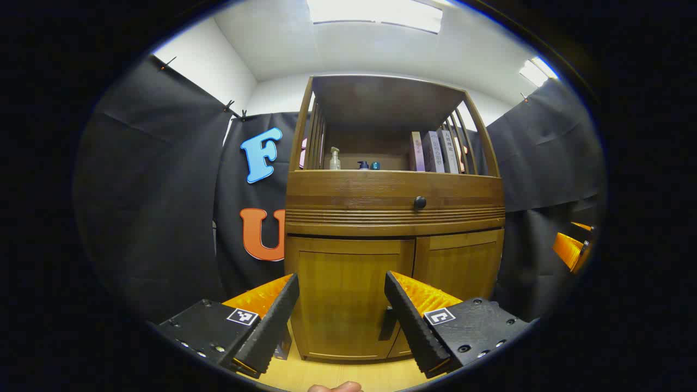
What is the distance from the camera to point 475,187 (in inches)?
12.88

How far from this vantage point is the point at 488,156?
0.37 m

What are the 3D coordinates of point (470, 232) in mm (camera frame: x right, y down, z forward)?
(276, 88, 314)

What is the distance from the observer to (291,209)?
0.33m

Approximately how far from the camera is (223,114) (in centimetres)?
70.6

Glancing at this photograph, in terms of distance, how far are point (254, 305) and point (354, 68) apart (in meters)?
2.08

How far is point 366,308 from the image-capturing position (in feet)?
1.00

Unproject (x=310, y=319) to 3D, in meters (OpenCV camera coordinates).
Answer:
(-0.088, 0.321, 0.302)

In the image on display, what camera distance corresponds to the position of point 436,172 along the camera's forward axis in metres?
0.34

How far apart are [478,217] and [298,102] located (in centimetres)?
165.6

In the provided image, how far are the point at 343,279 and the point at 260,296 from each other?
251 mm

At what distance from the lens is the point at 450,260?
0.31m

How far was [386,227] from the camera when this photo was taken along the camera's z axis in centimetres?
31.7

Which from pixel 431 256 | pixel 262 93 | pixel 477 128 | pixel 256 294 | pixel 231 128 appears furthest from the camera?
pixel 262 93

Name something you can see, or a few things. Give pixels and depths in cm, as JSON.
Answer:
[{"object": "dark handle", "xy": [387, 322], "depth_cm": 29.5}, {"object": "wooden shoe cabinet", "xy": [392, 190], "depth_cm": 33.1}, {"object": "round dark knob", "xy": [420, 202], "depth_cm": 31.8}]

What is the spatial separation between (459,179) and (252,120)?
112.0cm

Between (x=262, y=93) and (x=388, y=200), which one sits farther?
(x=262, y=93)

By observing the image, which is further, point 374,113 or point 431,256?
point 374,113
